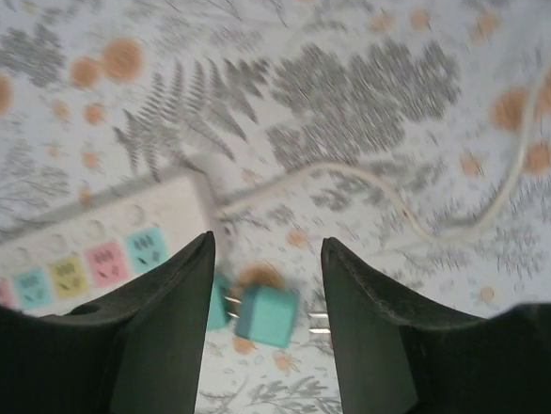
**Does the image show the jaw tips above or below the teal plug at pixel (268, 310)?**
above

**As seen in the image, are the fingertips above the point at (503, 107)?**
no

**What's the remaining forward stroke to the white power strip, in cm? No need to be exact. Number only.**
8

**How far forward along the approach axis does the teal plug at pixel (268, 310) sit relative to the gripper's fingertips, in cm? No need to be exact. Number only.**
4

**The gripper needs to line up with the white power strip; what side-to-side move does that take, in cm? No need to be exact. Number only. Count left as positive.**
18

